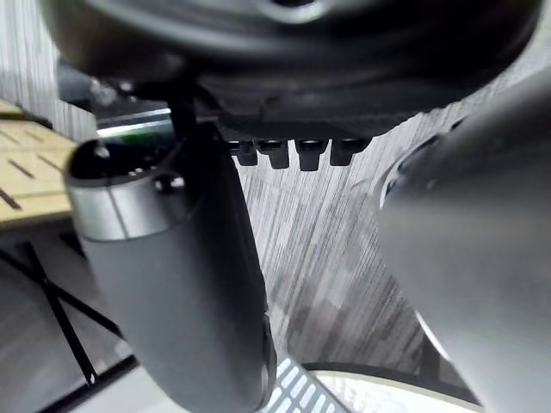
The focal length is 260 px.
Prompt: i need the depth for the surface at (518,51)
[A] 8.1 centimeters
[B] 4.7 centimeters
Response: [B]

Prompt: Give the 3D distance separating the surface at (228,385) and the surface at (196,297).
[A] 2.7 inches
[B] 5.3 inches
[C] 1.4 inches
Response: [C]

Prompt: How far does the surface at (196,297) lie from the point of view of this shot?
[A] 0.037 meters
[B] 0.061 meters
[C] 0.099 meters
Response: [B]

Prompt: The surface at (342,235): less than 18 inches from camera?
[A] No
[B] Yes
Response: [A]

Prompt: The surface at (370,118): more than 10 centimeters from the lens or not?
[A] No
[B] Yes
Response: [A]

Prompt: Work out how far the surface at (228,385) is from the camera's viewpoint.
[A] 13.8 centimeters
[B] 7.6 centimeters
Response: [B]

